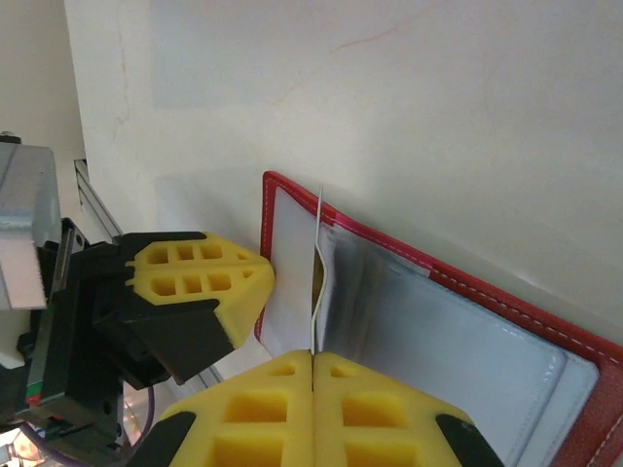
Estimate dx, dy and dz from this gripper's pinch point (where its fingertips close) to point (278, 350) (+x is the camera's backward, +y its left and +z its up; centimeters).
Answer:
(-12.4, 1.9, -3.3)

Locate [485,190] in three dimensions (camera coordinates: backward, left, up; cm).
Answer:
(-10.8, -5.0, 1.2)

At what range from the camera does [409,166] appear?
0.126 metres

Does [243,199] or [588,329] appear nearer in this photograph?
[588,329]

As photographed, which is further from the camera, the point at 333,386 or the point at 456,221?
the point at 456,221

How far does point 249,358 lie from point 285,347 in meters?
0.056

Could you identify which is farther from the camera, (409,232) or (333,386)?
(409,232)

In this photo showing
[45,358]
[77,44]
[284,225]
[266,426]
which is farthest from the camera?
[77,44]

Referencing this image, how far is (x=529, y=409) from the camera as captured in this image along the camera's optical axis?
0.359 ft

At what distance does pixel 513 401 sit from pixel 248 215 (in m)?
0.151

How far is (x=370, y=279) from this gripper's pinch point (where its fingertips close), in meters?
0.060

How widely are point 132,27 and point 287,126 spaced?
20.7 cm

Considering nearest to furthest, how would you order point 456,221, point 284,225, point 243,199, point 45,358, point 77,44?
point 456,221
point 45,358
point 284,225
point 243,199
point 77,44

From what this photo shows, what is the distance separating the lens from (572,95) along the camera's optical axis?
0.087 meters

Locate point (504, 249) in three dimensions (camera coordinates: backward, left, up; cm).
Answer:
(-10.7, -5.5, -0.4)

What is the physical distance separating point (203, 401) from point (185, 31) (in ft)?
0.738

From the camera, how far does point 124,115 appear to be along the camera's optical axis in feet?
1.165

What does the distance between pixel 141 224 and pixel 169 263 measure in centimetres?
23.9

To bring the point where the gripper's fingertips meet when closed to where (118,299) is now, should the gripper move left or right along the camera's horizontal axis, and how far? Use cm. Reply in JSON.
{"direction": "left", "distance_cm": 8.0}

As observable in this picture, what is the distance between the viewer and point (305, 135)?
16.2cm

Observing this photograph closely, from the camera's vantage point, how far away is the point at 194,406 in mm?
66

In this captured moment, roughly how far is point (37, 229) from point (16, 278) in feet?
0.060

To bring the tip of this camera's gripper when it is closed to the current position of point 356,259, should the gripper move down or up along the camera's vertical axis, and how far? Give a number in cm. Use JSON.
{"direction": "up", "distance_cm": 2.4}

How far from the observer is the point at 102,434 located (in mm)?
146

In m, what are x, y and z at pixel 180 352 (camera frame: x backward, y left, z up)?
(-0.168, 0.057, -0.053)

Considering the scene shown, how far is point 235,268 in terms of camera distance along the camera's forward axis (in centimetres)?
18.1

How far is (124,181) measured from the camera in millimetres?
405
